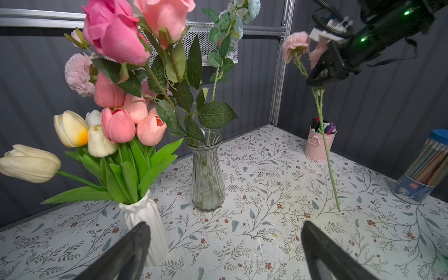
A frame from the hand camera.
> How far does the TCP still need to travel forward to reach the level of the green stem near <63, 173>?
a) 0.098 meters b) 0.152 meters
a) 0.098 meters
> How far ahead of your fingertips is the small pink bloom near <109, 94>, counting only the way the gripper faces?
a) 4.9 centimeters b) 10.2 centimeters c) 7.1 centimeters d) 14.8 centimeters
d) 14.8 centimeters
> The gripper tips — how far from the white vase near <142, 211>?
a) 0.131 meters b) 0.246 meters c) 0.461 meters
b) 0.246 meters
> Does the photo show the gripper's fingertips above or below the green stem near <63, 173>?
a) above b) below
b) below
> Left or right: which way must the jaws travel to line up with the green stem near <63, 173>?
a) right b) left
b) left
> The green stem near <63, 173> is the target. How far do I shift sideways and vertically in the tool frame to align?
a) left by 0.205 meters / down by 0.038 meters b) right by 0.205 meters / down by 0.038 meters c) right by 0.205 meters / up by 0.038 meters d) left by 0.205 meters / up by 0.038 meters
a) left by 0.205 meters / down by 0.038 meters
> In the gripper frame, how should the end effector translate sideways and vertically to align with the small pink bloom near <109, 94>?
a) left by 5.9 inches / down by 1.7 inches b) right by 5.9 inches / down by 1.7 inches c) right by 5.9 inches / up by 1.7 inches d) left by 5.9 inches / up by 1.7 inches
d) left by 5.9 inches / up by 1.7 inches
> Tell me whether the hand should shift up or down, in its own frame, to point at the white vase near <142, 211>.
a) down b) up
a) down
